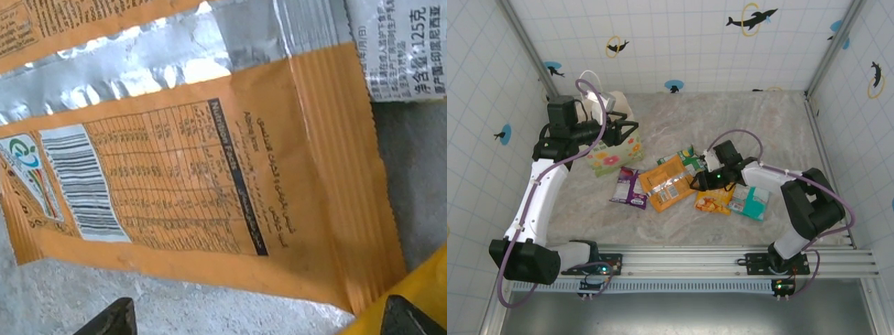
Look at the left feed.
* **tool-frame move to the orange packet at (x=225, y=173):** 0.009 metres left, then 0.021 metres up, then 0.029 metres forward.
